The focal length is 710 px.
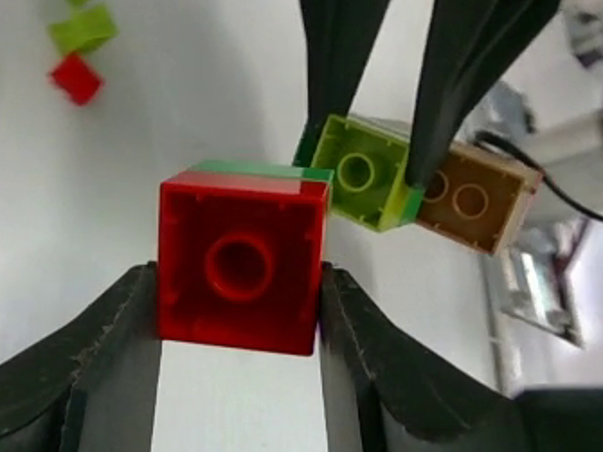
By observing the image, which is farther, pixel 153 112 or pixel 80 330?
pixel 153 112

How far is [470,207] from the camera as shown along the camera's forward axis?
0.841ft

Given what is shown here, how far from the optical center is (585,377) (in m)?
0.519

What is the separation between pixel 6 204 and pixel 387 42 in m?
0.298

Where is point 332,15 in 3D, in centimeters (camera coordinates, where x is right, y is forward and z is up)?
(0.9, 21.8, 6.6)

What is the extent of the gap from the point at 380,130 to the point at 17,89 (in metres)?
0.120

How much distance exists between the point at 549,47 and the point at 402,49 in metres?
0.318

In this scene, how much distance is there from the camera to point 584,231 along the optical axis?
0.575m

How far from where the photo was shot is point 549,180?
0.462 metres

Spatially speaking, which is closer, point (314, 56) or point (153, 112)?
point (314, 56)

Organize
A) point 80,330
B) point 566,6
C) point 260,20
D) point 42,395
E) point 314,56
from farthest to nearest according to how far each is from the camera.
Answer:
point 566,6 > point 260,20 > point 314,56 > point 80,330 > point 42,395

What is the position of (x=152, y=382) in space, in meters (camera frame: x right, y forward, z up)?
(-0.028, 0.134, -0.030)

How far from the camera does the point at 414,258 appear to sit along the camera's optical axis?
39.1 centimetres

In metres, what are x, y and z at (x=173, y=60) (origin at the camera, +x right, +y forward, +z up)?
(-0.053, 0.285, 0.068)

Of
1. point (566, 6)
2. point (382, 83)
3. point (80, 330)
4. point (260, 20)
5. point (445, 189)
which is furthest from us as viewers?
point (566, 6)

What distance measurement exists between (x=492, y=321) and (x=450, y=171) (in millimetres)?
210

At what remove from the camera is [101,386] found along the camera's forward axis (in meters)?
0.092

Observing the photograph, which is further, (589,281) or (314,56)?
(589,281)

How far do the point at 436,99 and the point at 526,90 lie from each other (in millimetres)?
426

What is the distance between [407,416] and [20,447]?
37mm

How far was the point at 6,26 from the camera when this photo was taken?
227 mm

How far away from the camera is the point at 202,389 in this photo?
0.815ft

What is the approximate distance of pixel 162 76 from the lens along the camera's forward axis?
278mm
